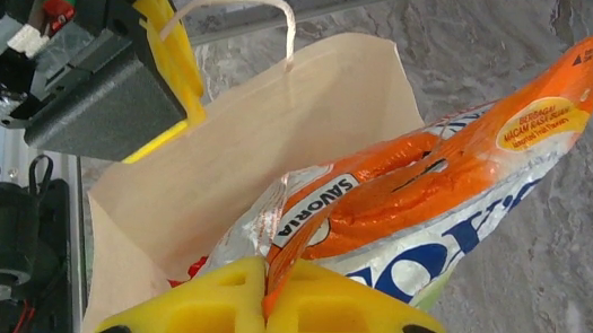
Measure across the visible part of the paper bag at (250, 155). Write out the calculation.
True size ≈ 21.2 cm
Edge pixels: (94, 257), (398, 59)
Apparent size = √((398 − 94)² + (257 − 59)²) = 363 px
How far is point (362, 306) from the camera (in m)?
0.069
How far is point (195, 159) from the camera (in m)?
0.286
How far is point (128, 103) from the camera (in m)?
0.151
